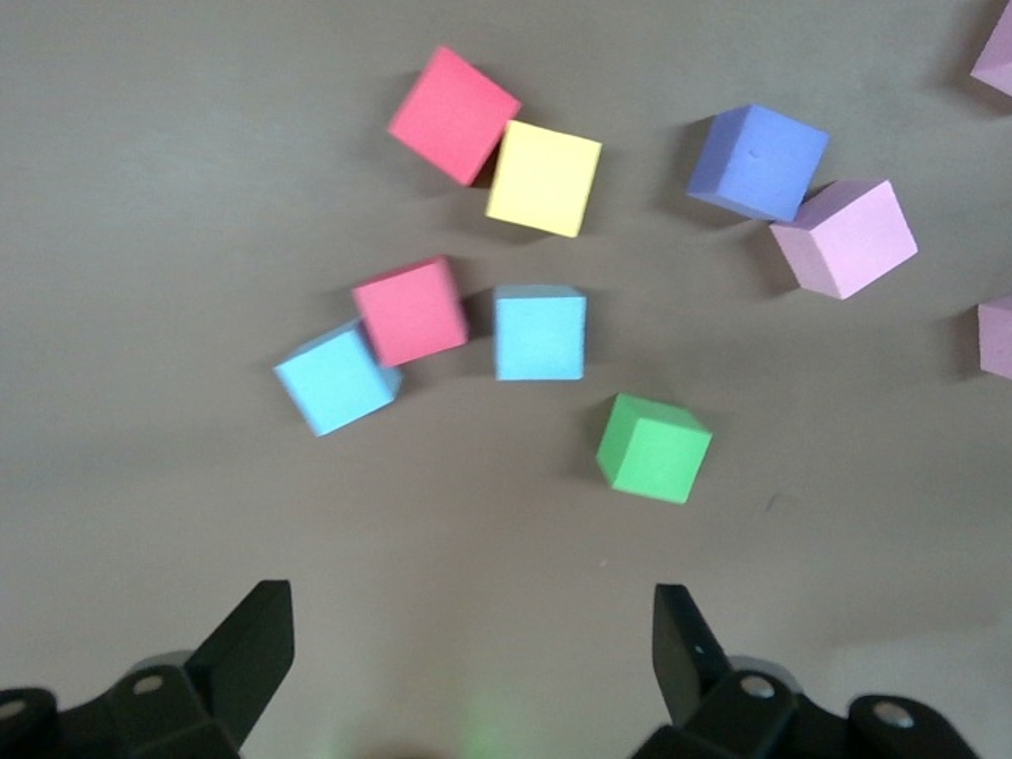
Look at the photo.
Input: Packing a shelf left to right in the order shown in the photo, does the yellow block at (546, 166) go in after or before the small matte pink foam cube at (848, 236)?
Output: Before
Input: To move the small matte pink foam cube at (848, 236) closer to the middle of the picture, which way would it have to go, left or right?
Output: Left
